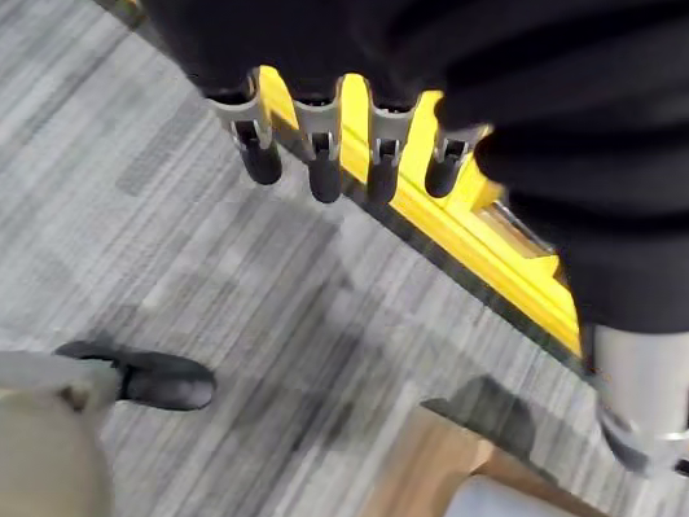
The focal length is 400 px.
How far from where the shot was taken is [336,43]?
70mm

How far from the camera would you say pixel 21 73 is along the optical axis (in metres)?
0.565

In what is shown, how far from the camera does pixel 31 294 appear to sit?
540 mm

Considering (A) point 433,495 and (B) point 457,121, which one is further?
(A) point 433,495

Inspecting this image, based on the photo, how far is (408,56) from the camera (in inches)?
2.45

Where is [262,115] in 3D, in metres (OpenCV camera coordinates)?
(-0.026, -0.046, 0.138)

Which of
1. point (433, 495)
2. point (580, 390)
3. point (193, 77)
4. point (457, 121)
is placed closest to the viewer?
point (457, 121)

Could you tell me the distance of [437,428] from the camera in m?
0.614

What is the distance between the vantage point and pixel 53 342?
540 mm

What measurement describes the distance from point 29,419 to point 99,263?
35.0 cm

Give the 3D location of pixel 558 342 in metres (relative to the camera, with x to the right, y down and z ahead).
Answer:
(0.396, 0.156, 0.717)

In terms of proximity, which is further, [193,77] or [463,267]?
[463,267]

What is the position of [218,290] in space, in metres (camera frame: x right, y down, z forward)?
(-0.178, 0.047, 0.587)

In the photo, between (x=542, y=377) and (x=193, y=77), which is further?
(x=542, y=377)

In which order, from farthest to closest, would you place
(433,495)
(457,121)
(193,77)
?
(433,495)
(193,77)
(457,121)

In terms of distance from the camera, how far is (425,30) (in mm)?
57

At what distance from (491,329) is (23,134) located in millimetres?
729

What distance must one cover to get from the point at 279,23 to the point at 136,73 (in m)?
0.624

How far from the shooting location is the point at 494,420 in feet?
2.197

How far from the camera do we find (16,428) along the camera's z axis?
0.235 metres

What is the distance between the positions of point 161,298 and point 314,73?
0.556 meters

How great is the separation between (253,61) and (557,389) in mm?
799

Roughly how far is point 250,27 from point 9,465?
0.260m
